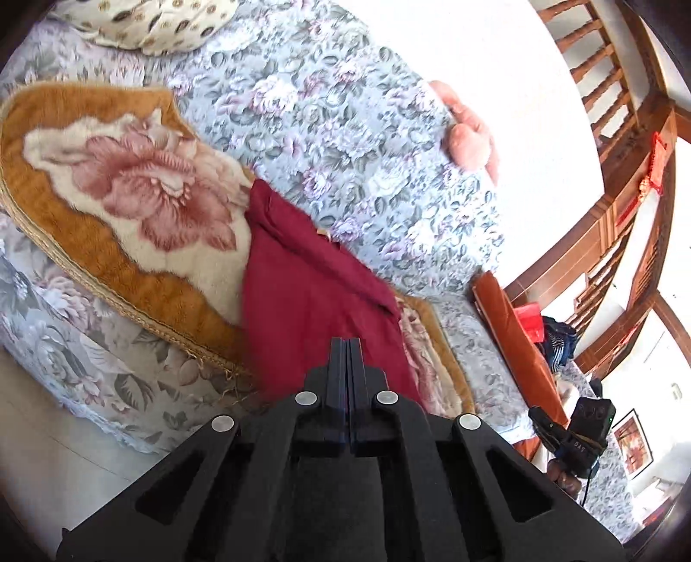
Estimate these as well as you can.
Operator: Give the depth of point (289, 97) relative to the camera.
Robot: Looking through the camera, point (289, 97) is about 21.5 in away.
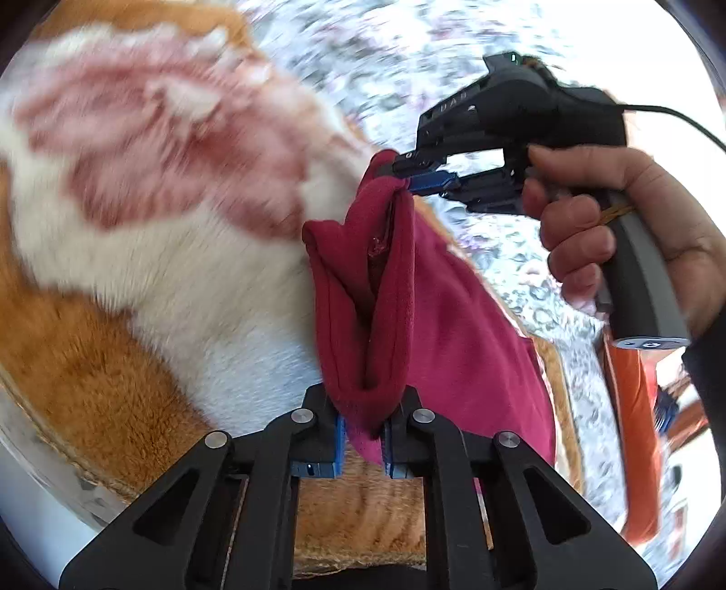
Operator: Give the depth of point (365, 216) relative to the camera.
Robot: Looking through the camera, point (365, 216) is about 5.5 in away.
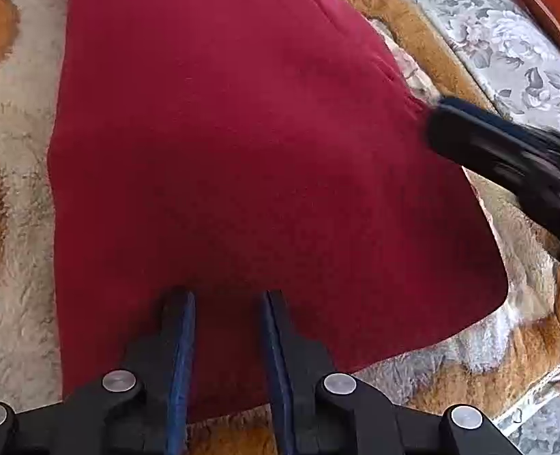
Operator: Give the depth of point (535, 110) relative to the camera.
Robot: Looking through the camera, point (535, 110) is about 15.8 in away.
